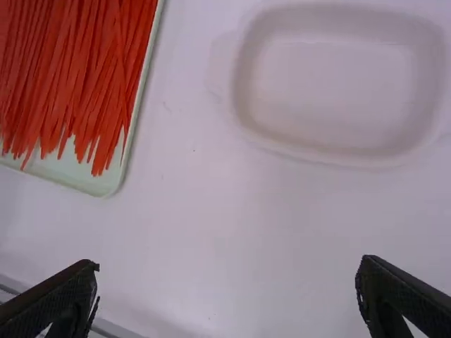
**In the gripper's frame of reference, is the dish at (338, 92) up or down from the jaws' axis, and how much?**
In the eye-in-hand camera, the up/down gap between the gripper's aim and the dish at (338, 92) is 2.3 cm up.

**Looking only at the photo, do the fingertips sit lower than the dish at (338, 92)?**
Yes.

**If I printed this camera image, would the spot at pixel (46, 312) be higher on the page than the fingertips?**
No.

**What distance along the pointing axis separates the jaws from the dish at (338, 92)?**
The forward offset of the dish at (338, 92) from the gripper's fingertips along the gripper's axis is 22.2 cm.

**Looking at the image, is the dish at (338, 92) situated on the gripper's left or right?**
The lateral correction needed for the dish at (338, 92) is to the right.

